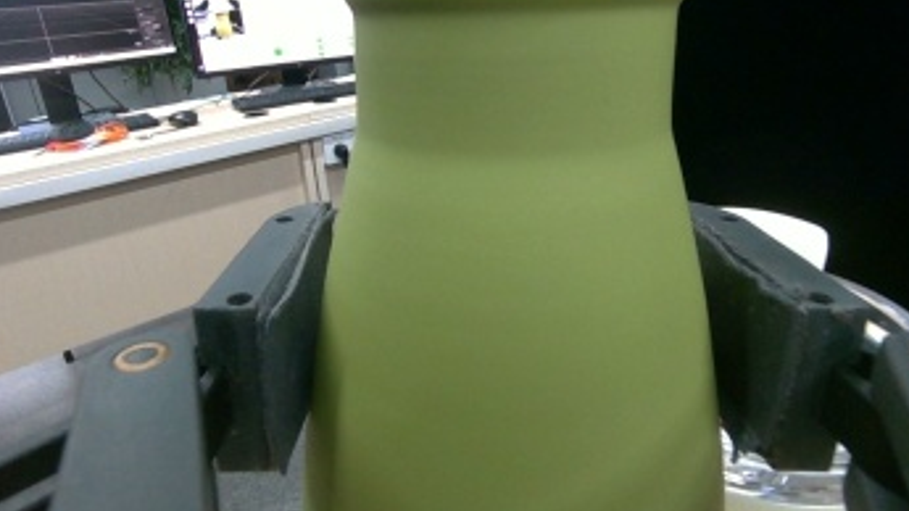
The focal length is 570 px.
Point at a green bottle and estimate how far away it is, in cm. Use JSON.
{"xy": [512, 388], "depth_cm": 6.9}
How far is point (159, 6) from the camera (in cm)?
159.2
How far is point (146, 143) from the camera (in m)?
1.28
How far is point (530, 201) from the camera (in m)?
0.07
